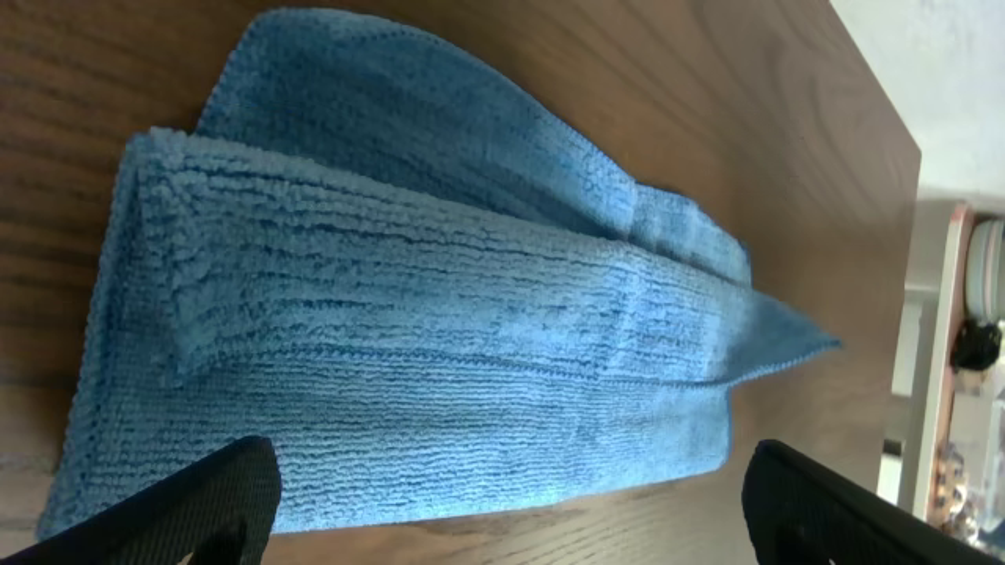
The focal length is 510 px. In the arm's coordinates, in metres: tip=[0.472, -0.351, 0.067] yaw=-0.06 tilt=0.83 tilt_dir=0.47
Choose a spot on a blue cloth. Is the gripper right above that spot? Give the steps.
Blue cloth: at (479, 342)
Where the gripper would land: (358, 397)
Offset right in the picture ≈ 0.037 m
Offset up in the picture ≈ 0.011 m
Picture right, in the arm's axes = (cos(yaw), sin(yaw)) = (cos(-0.06), sin(-0.06)) = (0.998, -0.060)
Picture up, in the arm's axes = (-sin(yaw), cos(yaw)) = (0.060, 0.998)
Move = offset right * picture right + offset up * picture up = 0.037 * (0.998, -0.060) + 0.011 * (0.060, 0.998) = (0.038, 0.009) m
Goal = tip + move = (0.472, -0.351) + (0.038, 0.009) = (0.510, -0.342) m
Distance to move = sqrt(0.038^2 + 0.009^2) = 0.039 m
Lined up (within 0.02 m)? 0.039 >= 0.02, so no
